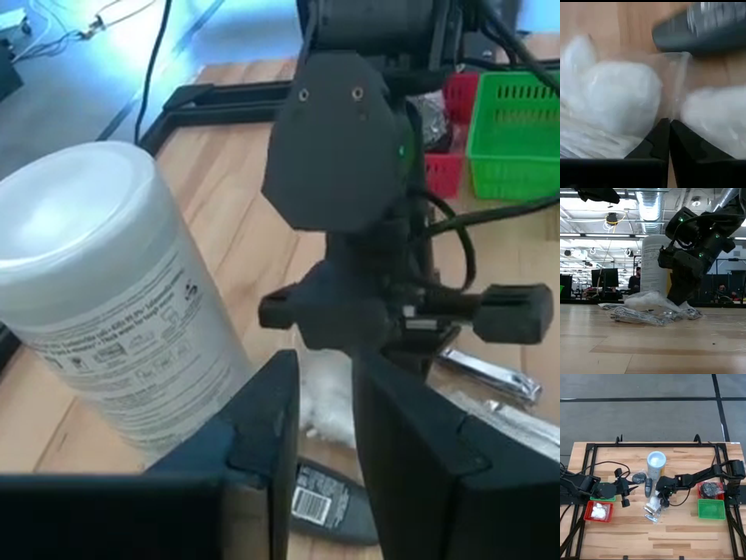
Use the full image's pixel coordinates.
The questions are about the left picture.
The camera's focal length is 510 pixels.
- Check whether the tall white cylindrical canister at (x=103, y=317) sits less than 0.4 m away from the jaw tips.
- Yes.
